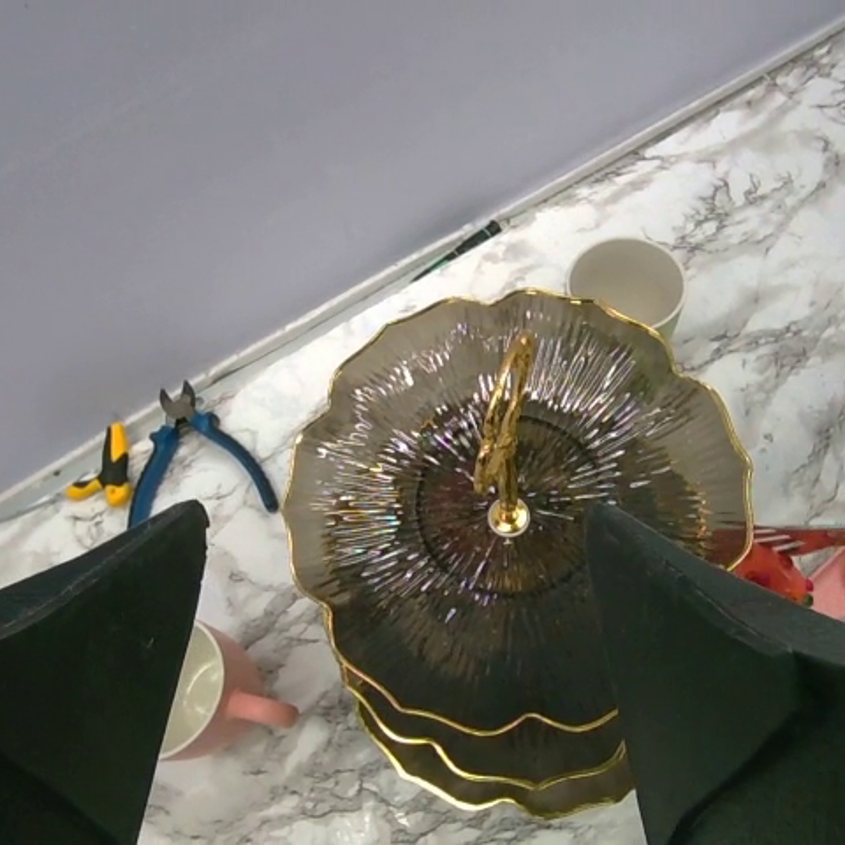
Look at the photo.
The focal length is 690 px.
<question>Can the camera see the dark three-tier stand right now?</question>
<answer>yes</answer>
